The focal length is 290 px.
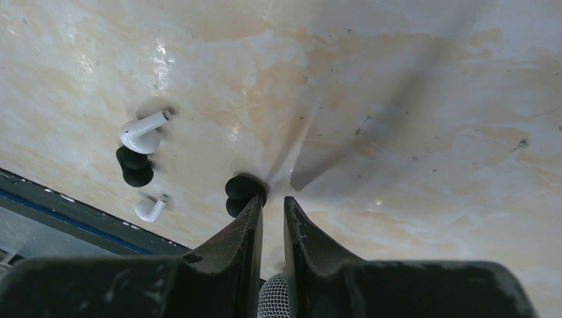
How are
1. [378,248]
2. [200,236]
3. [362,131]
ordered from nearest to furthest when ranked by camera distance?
[362,131]
[378,248]
[200,236]

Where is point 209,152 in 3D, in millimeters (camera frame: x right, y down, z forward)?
(-37, -5, 147)

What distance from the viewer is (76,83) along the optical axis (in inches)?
5.34

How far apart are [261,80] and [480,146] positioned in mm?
80

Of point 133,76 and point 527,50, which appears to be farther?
point 133,76

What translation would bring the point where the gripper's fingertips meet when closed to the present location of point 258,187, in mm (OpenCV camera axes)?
(-8, -7, 4)

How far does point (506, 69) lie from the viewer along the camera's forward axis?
0.077 m

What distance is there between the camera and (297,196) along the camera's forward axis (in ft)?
0.504

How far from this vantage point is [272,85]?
0.104m

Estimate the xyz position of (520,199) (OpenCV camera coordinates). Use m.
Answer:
(0.093, 0.015, 0.111)

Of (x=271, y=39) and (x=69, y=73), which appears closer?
(x=271, y=39)

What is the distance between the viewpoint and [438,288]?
0.031 meters

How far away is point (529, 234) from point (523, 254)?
1.9 cm

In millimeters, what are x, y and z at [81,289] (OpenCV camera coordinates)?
(-22, 14, 31)

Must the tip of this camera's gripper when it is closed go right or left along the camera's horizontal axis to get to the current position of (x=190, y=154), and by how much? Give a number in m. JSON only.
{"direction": "left", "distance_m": 0.044}

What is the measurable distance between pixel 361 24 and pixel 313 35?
0.046ft

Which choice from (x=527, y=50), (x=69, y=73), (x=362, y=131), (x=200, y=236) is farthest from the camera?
(x=200, y=236)

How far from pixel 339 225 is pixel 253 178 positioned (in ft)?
0.186

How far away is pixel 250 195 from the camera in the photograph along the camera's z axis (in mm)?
152

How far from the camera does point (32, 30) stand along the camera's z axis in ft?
0.384

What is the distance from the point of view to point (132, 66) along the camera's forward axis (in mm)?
117

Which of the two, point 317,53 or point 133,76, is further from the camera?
point 133,76

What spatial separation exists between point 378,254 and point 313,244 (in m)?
0.113

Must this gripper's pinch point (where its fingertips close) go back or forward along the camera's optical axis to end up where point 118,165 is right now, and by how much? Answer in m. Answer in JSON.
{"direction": "forward", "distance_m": 0.039}

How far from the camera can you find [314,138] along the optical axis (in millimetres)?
118

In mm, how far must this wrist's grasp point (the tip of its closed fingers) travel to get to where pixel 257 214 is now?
35

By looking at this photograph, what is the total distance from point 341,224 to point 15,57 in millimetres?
183
